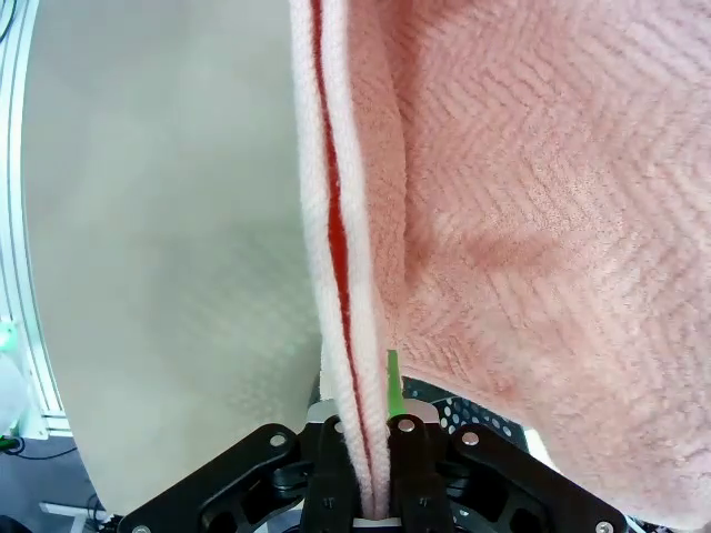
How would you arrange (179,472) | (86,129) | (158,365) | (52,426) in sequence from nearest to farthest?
(86,129) < (158,365) < (179,472) < (52,426)

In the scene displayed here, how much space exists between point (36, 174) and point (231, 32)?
297 millimetres

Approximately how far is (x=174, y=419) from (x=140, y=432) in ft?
0.201

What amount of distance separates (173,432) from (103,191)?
1.112 feet

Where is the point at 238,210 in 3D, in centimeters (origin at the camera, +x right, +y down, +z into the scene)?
(-14.0, -7.5, 45.7)

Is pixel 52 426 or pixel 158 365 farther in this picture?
pixel 52 426

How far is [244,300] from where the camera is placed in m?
0.485

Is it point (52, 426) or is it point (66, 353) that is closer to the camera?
point (66, 353)

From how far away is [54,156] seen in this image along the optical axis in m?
0.374

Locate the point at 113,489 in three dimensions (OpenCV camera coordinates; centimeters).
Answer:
(-38.8, 34.4, 49.3)

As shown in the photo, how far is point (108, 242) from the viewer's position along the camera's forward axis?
1.378ft

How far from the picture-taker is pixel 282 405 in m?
0.534

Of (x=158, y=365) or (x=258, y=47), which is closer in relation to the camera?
(x=258, y=47)

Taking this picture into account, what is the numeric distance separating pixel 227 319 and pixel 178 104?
0.268 m

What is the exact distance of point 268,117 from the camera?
0.439m

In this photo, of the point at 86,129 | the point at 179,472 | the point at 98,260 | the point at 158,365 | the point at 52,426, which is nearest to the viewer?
the point at 86,129

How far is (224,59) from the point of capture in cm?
40.8

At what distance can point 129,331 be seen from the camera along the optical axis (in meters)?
0.451

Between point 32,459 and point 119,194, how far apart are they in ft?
5.912

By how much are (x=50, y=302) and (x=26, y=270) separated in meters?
0.188

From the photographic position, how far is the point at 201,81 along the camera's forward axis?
1.337 ft

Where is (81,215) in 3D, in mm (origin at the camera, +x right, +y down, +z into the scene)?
(-331, -70, 402)

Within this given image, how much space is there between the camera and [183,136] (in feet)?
1.370
